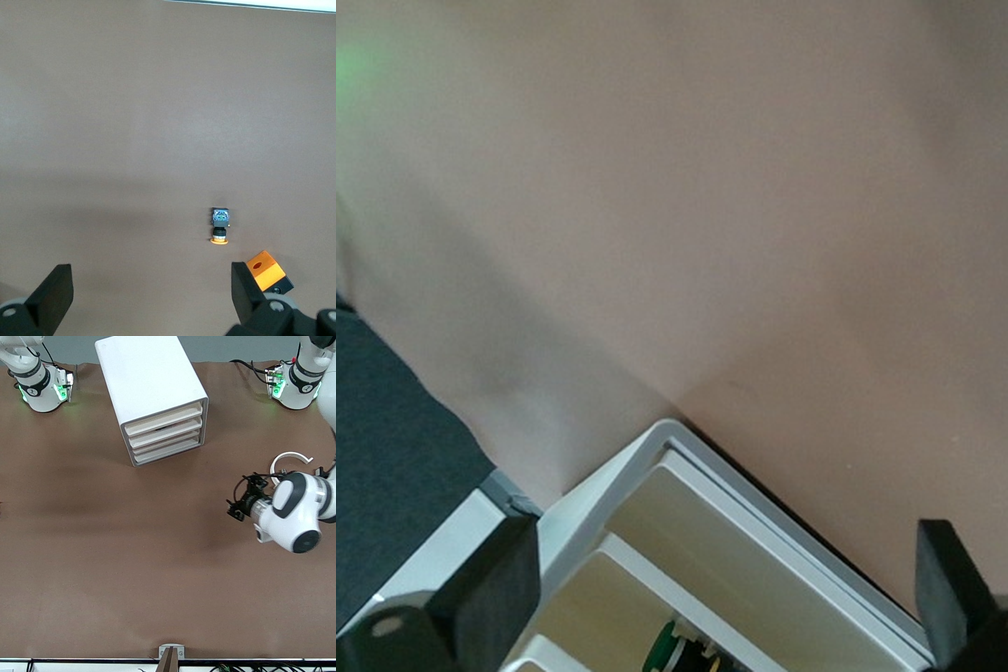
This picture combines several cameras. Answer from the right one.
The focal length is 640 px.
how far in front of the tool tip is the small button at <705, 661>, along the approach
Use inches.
Approximately 10.1 inches.
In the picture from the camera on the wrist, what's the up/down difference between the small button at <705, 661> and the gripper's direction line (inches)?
Down 7.9 inches.
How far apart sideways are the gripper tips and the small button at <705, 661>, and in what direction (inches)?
Left 1.3 inches.
